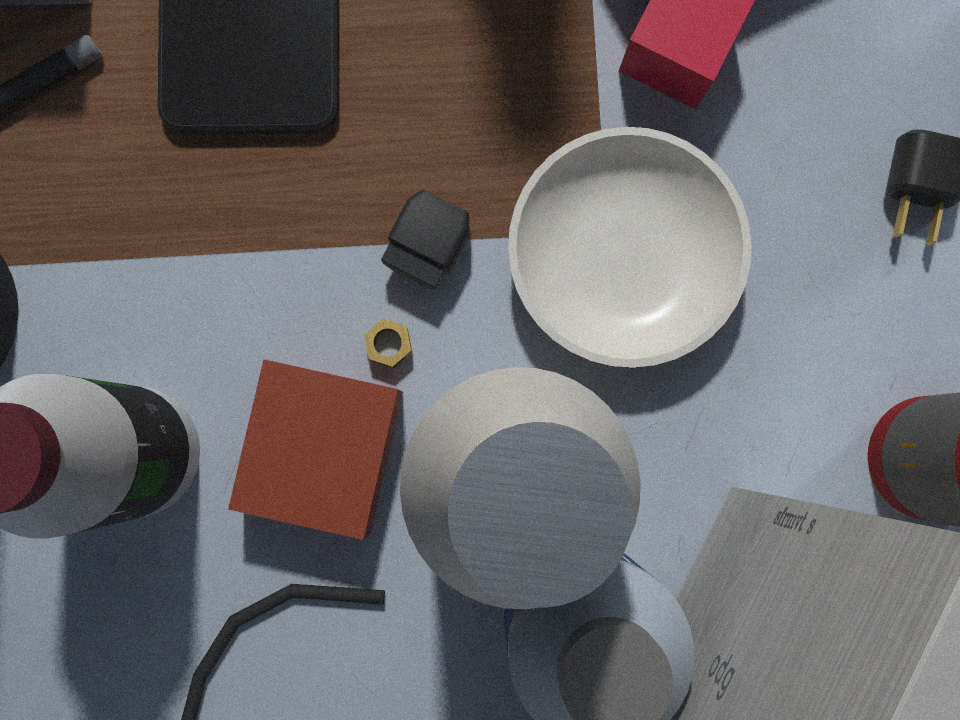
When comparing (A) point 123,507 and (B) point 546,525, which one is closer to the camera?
(B) point 546,525

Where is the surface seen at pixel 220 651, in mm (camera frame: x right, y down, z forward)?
(-96, 108, 396)

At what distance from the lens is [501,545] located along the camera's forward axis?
17.4 centimetres

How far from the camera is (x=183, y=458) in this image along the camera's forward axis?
38.3cm

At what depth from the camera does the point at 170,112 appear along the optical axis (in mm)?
406

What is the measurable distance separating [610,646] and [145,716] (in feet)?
0.668

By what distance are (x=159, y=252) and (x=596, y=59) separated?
0.604ft

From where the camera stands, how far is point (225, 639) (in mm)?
396

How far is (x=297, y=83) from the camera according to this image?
1.335ft

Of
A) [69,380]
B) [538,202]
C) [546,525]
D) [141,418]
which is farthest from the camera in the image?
[538,202]

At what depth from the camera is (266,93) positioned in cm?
40.7

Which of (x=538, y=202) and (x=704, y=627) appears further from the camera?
(x=538, y=202)

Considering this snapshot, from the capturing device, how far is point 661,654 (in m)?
0.285

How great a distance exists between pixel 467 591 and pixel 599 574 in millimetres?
92

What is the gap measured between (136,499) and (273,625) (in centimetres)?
8.4

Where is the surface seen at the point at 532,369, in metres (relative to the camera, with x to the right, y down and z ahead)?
(0.013, 0.002, 0.268)

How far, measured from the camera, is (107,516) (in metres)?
0.331
